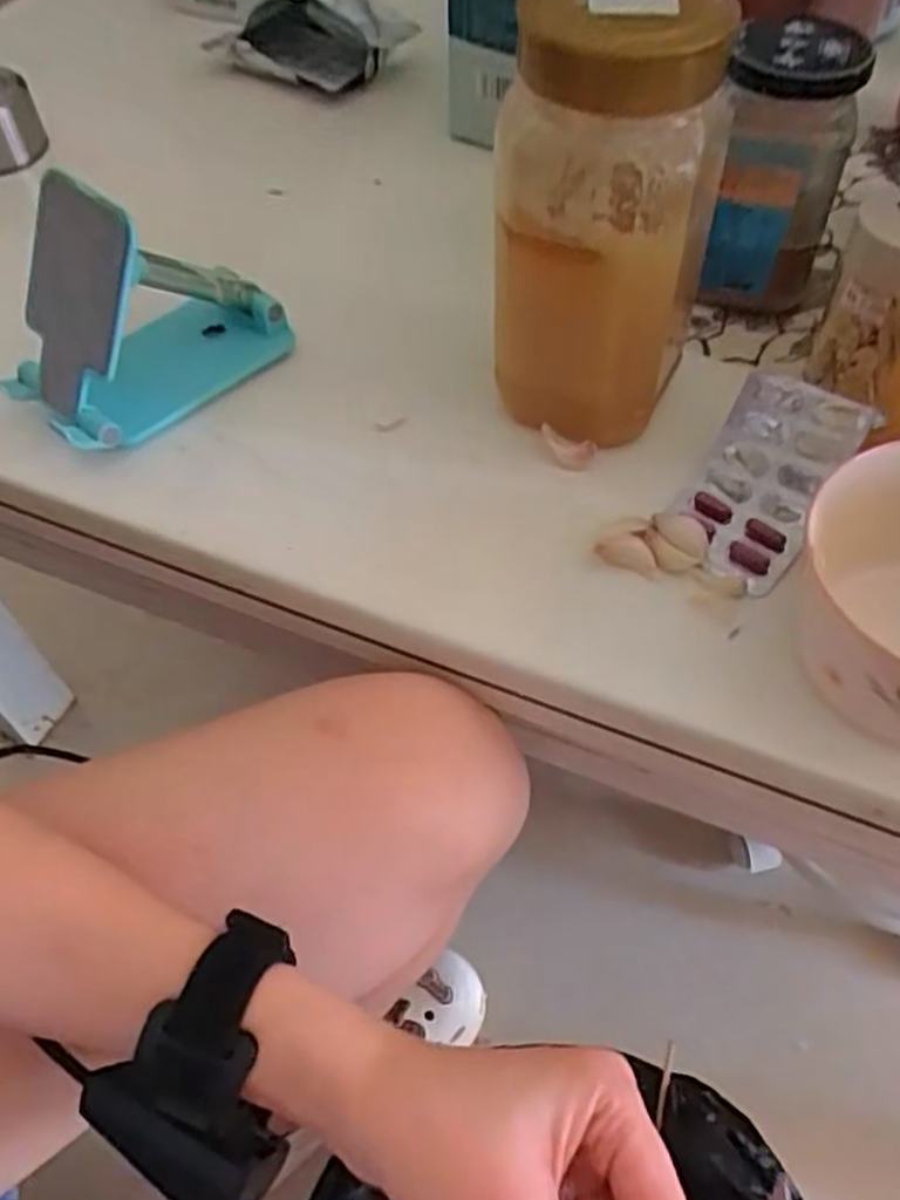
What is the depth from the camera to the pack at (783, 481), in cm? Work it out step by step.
Opposite edges: (818, 387), (711, 572)
Physical size parallel to the image plane ≈ 9.0 cm
Size in the image = sqrt((818 - 711)^2 + (572 - 387)^2) = 214 px
Focal length ≈ 870 px
Depth = focal length * physical size / size in the image = 870 * 9.0 / 214 = 36.6 cm
